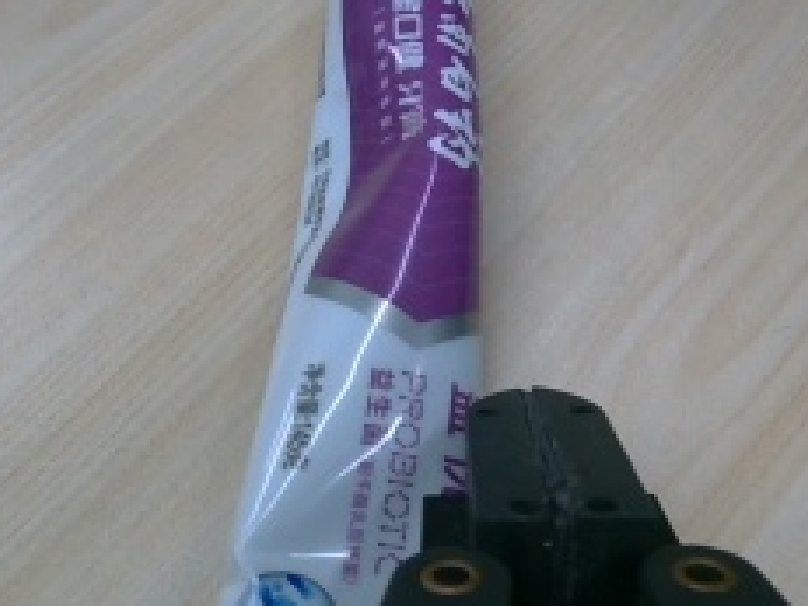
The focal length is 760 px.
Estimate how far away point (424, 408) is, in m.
0.107
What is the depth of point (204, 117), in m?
0.169
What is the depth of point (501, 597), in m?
0.067
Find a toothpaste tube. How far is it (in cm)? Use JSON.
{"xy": [372, 383], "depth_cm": 10.6}
